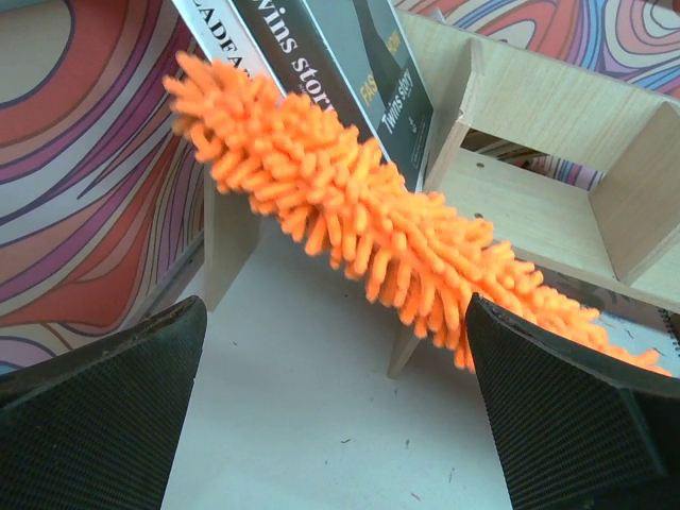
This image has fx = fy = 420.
* **the fluffy orange duster side-to-side offset (mm; use signs: + is left):** +25
* **depth at the fluffy orange duster (mm):** 214
